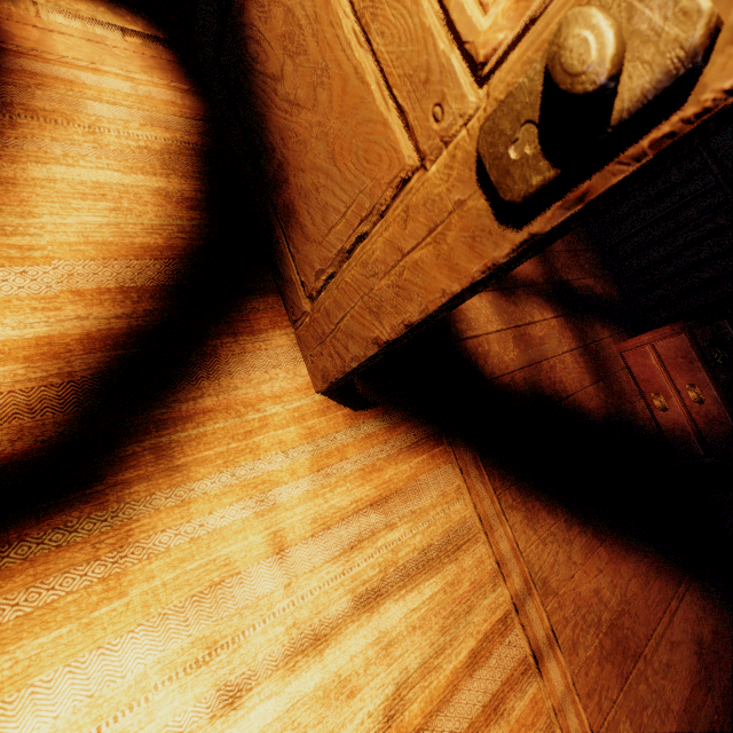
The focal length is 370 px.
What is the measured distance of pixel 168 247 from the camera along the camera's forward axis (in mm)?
1229

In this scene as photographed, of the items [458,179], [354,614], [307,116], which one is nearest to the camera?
[458,179]

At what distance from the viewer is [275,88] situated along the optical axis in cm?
112

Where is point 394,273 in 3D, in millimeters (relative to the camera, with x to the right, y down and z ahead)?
(66, -219, 858)

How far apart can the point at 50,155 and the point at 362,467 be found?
55.5 inches

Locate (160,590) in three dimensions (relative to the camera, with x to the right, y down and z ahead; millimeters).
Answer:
(-508, 554, 906)

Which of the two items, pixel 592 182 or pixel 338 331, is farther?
pixel 338 331

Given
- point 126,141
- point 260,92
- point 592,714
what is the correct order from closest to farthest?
point 260,92, point 126,141, point 592,714

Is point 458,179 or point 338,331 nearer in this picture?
point 458,179

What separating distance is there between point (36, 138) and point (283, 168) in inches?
30.0

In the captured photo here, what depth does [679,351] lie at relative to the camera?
2.41 meters

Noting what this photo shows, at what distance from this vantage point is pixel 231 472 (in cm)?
108

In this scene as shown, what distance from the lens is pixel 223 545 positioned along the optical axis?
1.00 m

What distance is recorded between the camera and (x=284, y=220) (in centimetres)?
124

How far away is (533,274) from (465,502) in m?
1.70

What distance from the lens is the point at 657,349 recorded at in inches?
98.6

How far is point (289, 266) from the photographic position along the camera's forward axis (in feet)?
4.18

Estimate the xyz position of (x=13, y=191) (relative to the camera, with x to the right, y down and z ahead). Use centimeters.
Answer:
(-102, -50, 105)

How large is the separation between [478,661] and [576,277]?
258cm

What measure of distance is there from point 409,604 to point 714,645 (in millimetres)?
2158

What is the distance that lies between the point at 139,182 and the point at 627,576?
2.80 m

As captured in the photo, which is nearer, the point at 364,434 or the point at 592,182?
the point at 592,182

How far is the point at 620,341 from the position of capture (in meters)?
2.79
